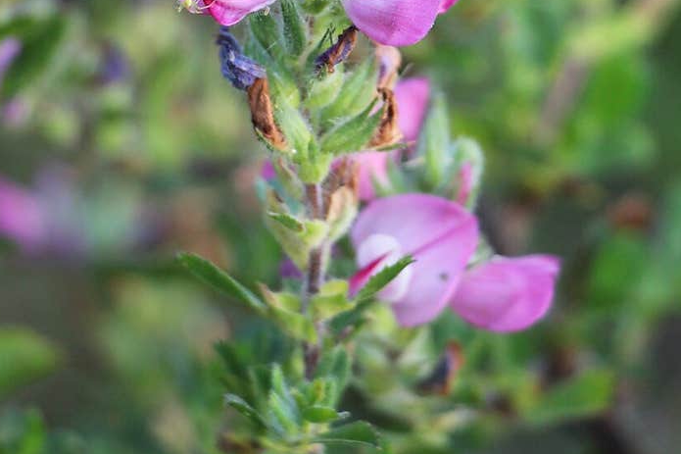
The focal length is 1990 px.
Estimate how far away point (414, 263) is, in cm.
16.9
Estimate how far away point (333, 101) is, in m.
0.158
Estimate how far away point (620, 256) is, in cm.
23.7
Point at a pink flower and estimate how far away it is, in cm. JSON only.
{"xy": [446, 265], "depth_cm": 17.0}
